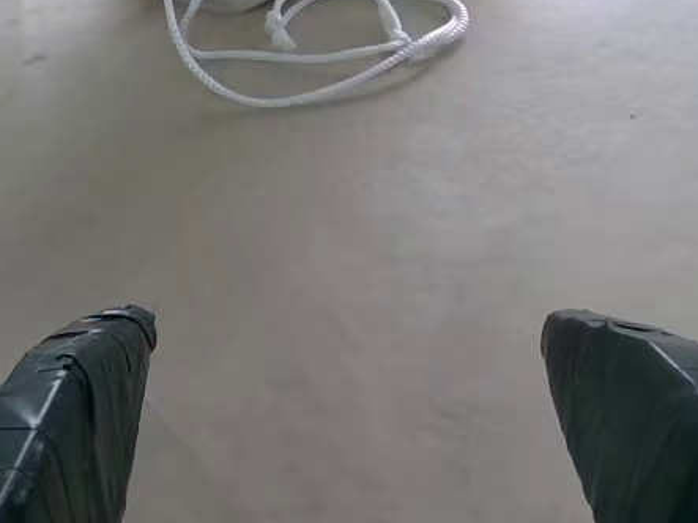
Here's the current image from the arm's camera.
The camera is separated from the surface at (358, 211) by 17.2cm.
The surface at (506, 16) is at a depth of 23.0cm.
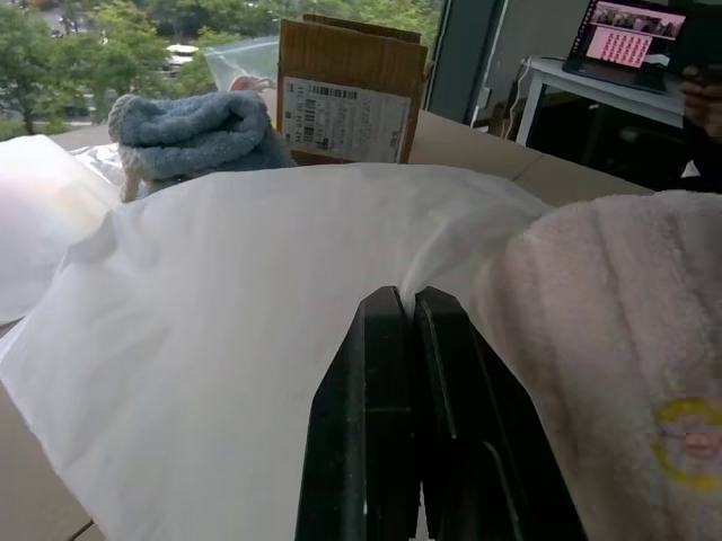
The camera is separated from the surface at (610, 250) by 9.8cm.
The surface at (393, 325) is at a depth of 7.7cm.
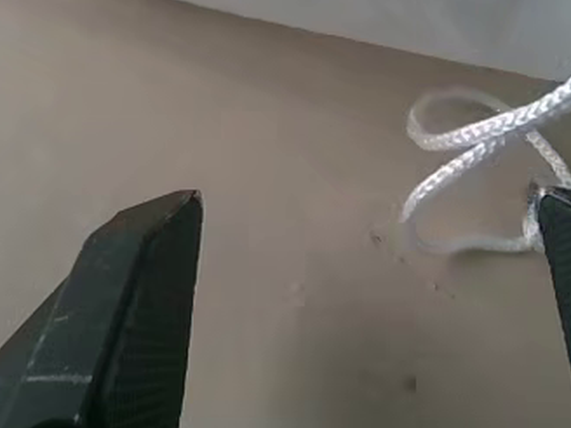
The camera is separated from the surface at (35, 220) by 12.6cm.
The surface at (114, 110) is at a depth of 14.5cm.
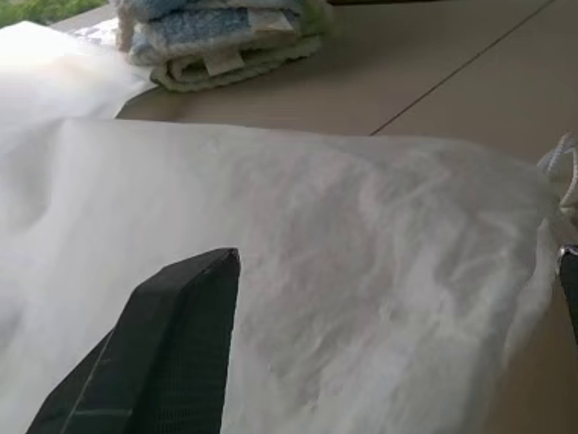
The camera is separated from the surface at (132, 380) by 6.4cm.
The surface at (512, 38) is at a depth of 41.3cm.
